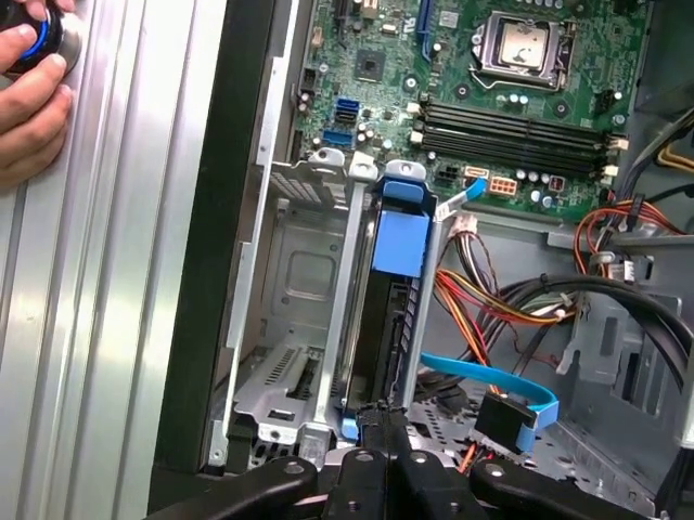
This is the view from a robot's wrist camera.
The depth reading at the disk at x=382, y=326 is 19 centimeters.
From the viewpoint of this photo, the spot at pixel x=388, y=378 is 19 centimeters away.
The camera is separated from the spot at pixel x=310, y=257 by 34 centimeters.
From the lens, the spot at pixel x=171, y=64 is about 34 centimeters away.
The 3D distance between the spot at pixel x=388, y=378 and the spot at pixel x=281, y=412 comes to 6 centimeters.
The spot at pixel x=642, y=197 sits 29 centimeters from the camera.
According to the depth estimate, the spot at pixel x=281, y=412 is 21 centimeters from the camera.
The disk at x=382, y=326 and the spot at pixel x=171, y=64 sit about 29 centimeters from each other.
